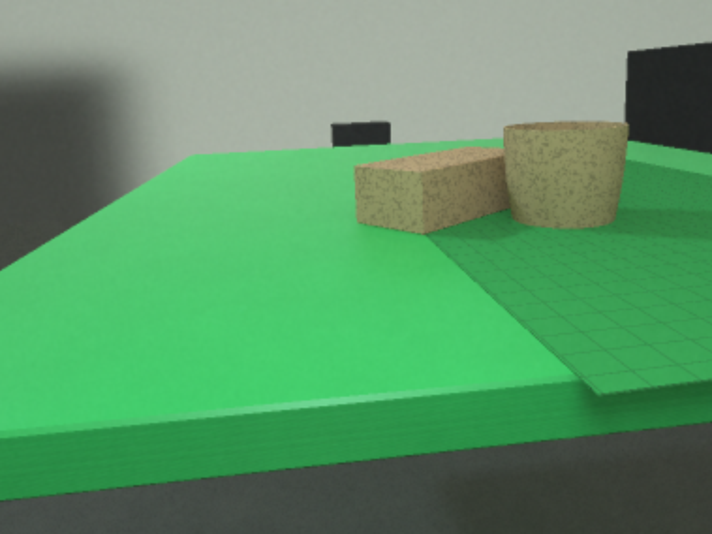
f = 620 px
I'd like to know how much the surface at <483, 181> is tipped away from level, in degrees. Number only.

90

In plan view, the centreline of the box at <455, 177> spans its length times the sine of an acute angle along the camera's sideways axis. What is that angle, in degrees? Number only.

47

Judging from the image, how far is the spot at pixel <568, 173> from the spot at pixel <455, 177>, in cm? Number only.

8.9

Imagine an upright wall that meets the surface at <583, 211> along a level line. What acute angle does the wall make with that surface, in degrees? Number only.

9

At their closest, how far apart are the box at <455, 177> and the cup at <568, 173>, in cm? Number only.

0.8

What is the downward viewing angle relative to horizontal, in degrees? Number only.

17

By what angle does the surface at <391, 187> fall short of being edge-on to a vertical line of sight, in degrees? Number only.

0

